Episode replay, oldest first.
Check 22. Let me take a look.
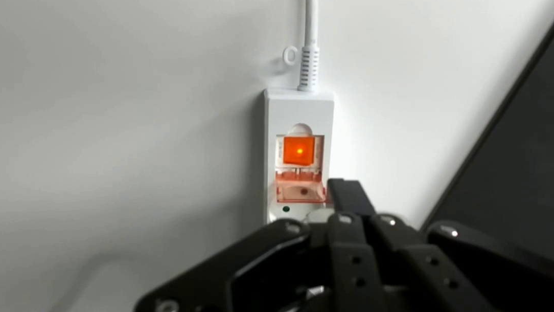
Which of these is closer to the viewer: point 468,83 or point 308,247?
Point 308,247
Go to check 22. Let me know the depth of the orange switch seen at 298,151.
~27.2 centimeters
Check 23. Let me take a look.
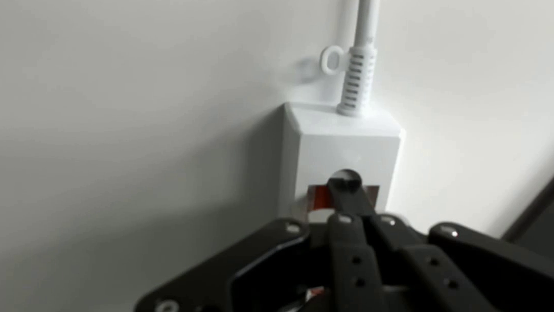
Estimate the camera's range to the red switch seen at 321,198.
~16.8 centimeters
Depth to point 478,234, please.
~12.0 centimeters
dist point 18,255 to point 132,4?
~16.2 centimeters
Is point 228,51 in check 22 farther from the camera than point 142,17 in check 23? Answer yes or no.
Yes
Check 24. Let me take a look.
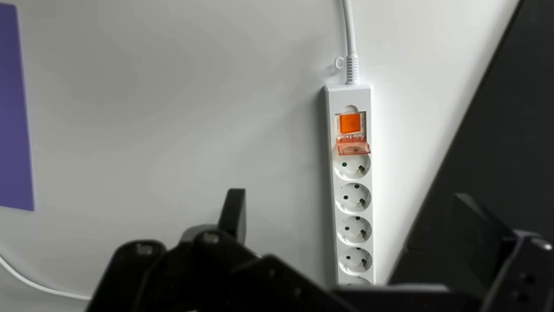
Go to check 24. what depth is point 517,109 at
~42.3 centimeters
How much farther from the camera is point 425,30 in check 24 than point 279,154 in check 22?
13.4 centimeters
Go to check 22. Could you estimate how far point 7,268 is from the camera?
~33.5 centimeters
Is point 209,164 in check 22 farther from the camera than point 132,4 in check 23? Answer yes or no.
Yes
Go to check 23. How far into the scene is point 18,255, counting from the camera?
~22.1 centimeters
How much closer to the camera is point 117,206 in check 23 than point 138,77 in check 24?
23.8 centimeters
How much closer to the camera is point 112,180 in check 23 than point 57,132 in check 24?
27.8 centimeters
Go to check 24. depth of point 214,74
~43.8 centimeters
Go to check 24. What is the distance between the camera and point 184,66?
~44.0 centimeters
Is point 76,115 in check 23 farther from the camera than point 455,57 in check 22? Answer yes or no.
No
